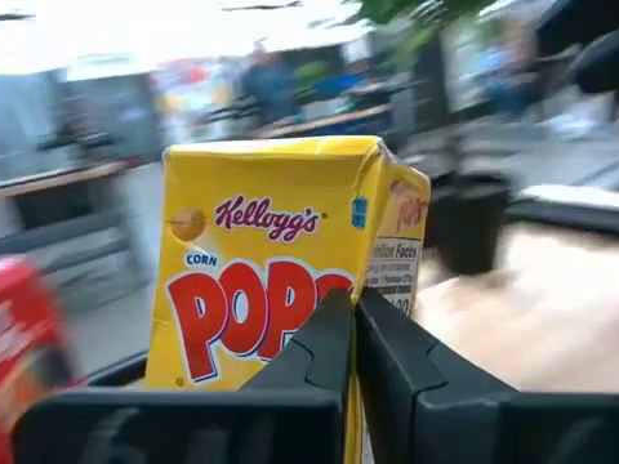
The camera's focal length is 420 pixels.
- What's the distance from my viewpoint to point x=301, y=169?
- 116 mm.
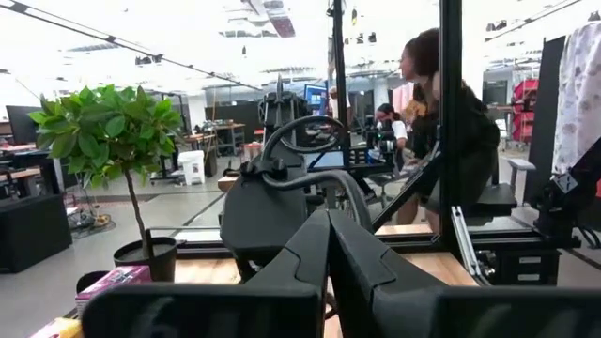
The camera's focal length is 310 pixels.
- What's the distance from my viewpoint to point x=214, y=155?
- 5646 mm.
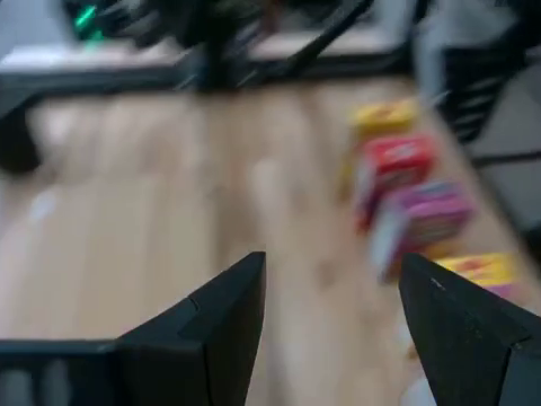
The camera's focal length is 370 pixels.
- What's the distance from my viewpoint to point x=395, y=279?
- 404 mm.
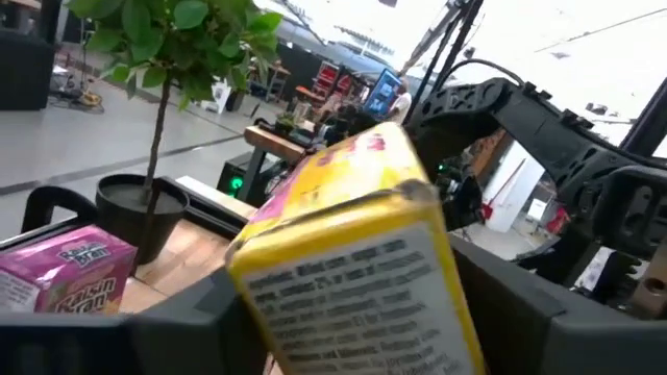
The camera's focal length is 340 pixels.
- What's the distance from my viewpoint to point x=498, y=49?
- 4509 mm.
